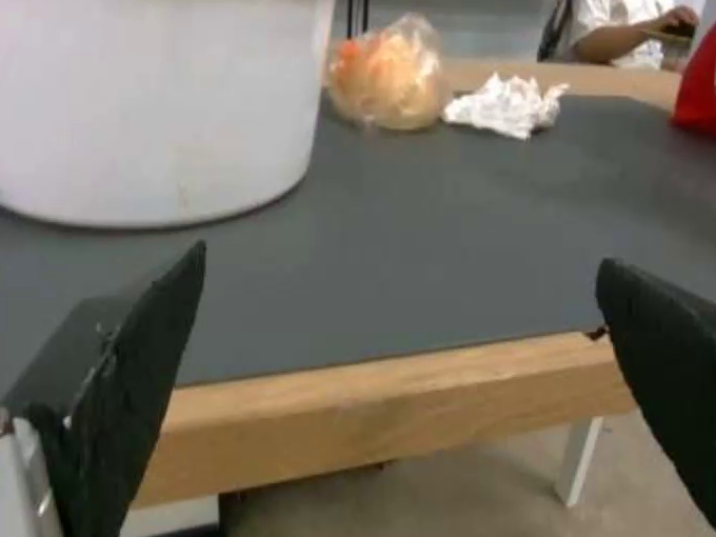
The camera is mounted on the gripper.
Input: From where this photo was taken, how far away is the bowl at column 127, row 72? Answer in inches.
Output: ~7.9 in.
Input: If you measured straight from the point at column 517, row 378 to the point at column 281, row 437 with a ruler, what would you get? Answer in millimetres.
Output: ~87 mm.
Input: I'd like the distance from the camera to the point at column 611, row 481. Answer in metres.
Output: ~1.295 m.
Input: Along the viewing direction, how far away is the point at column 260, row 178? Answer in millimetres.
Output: ~255 mm.
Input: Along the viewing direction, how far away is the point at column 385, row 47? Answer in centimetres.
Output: ~40.9 cm.
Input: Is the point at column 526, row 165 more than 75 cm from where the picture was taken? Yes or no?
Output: No.
